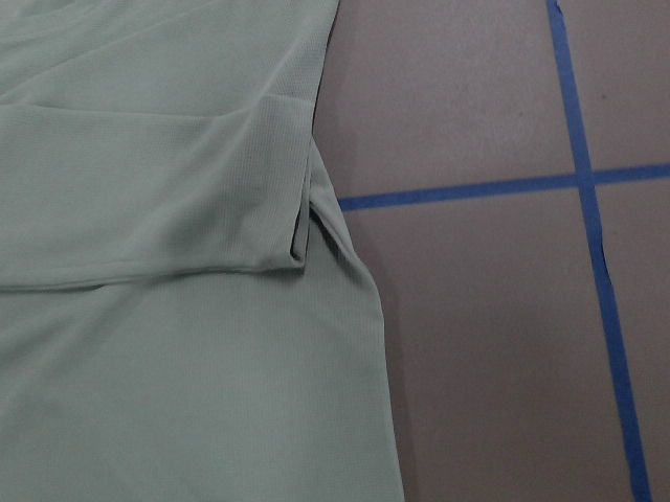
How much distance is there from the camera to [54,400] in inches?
13.20

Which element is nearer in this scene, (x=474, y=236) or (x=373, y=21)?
(x=474, y=236)

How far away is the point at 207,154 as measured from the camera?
0.356 meters

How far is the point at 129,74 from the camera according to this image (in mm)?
386

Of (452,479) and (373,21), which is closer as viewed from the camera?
(452,479)

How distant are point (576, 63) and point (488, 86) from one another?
61 millimetres

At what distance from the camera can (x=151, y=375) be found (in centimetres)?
32.9

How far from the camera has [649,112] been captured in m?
0.317

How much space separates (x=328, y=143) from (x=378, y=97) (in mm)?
50

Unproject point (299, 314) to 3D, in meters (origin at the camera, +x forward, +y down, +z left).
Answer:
(0.323, 0.043, 0.024)

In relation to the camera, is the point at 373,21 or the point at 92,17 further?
the point at 92,17

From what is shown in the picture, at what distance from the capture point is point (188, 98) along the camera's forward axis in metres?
0.373

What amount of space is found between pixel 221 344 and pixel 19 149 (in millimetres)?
234

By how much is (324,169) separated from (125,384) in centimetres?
20.1

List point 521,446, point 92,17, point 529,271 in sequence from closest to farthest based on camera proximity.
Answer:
point 521,446 < point 529,271 < point 92,17

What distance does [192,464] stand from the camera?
0.312 meters

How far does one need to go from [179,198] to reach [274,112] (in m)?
0.091

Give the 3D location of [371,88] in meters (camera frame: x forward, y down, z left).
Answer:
(0.354, -0.118, -0.025)

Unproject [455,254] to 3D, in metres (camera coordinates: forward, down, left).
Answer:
(0.317, 0.003, -0.078)

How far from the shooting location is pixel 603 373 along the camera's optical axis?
0.289 meters

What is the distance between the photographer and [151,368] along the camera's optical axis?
33.1cm

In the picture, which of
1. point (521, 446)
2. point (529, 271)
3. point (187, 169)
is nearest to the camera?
point (521, 446)

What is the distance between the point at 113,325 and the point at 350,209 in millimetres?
185
